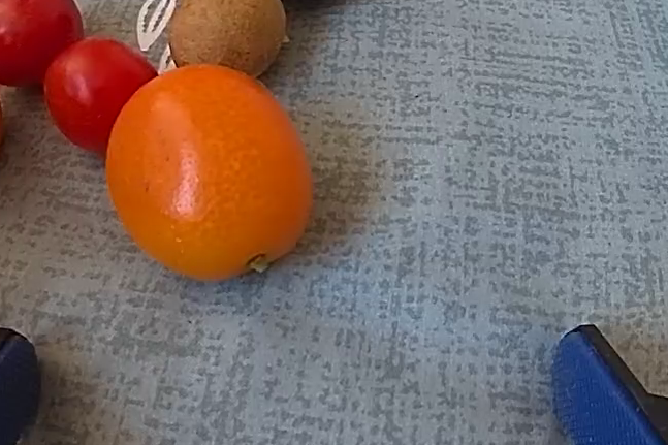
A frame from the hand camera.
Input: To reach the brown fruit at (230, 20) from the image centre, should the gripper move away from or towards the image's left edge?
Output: towards
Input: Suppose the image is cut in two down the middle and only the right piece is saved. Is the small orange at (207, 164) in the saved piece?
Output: no
